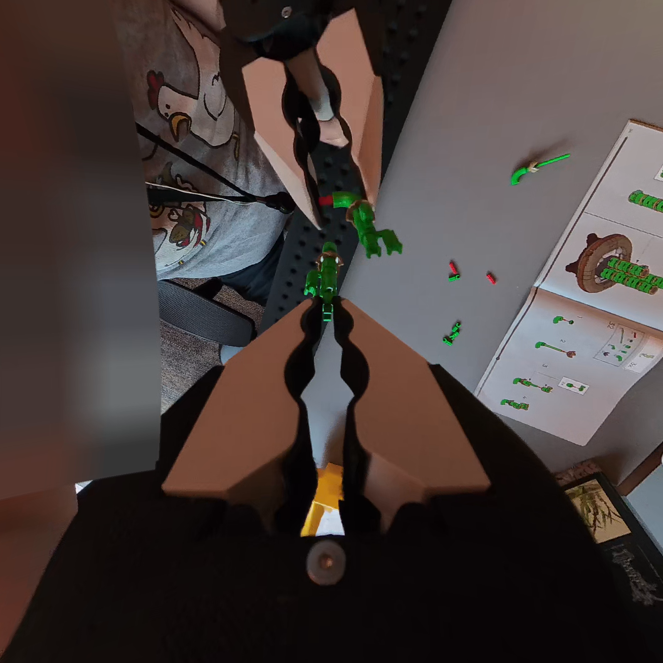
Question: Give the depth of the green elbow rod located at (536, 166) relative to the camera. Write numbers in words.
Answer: Thirty-nine centimetres.

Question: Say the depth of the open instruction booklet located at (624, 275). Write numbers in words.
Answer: Forty-one centimetres.

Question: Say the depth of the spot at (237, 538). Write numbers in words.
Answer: Five centimetres.

